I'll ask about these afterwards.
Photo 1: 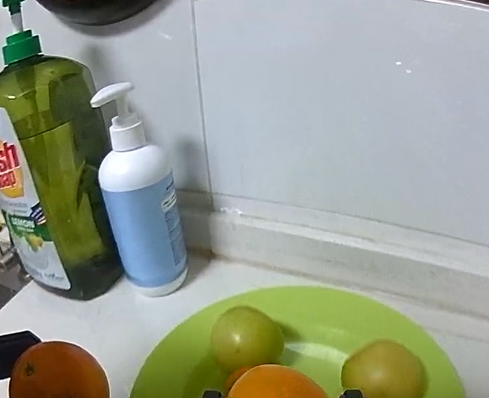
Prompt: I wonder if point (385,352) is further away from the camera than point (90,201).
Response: no

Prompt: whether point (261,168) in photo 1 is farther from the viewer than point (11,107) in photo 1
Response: yes

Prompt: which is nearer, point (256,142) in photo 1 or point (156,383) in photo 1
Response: point (156,383) in photo 1

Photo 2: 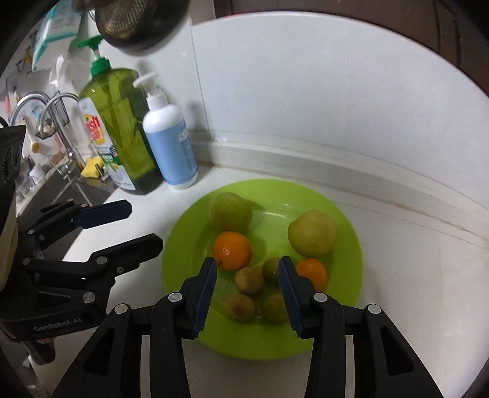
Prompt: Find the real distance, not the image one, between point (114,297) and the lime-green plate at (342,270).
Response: about 10.8 inches

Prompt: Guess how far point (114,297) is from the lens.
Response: about 7.0 inches

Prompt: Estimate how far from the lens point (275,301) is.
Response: about 5.8 inches

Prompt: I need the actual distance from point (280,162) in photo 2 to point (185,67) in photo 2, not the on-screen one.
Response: about 8.4 inches

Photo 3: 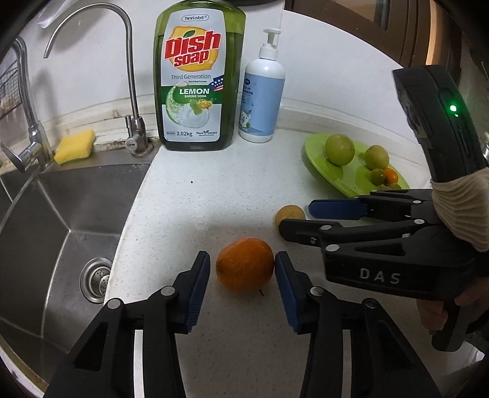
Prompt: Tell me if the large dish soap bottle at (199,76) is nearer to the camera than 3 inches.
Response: no

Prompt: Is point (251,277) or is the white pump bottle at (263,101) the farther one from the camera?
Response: the white pump bottle at (263,101)

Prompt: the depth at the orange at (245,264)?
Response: about 4.2 inches

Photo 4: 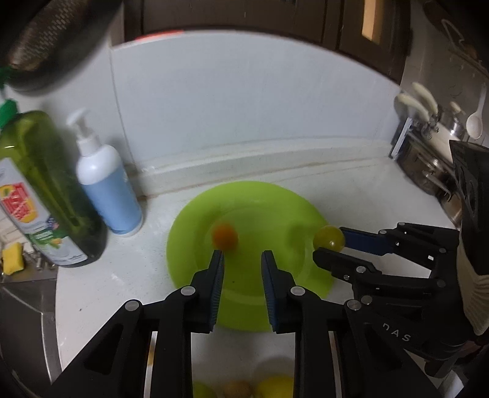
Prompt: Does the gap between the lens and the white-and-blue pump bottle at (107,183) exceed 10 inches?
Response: no

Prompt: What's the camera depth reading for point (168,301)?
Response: about 2.7 inches

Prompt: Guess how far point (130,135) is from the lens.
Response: about 8.9 inches

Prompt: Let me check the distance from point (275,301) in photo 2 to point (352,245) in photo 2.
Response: about 4.2 inches

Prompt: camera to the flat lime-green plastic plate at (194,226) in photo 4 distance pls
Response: about 9.7 inches

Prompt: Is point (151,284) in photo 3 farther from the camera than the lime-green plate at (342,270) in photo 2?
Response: no

